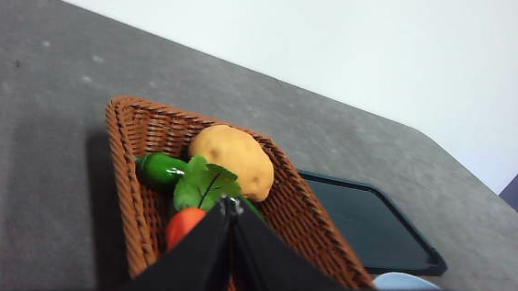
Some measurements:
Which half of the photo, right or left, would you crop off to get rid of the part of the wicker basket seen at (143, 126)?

left

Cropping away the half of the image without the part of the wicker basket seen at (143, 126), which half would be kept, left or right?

left

